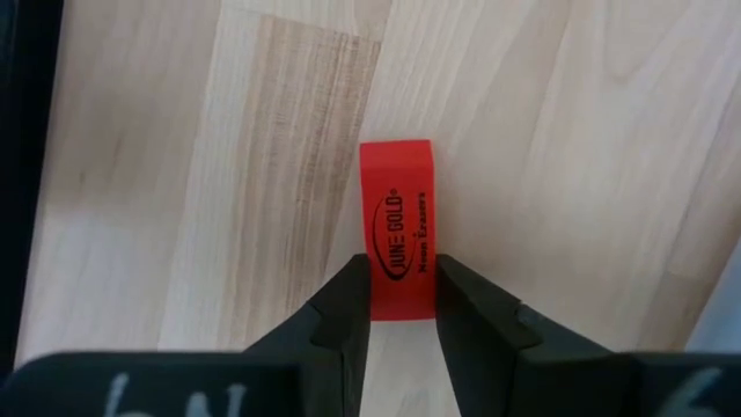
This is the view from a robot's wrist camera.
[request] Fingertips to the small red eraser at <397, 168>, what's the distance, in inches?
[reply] 1.2
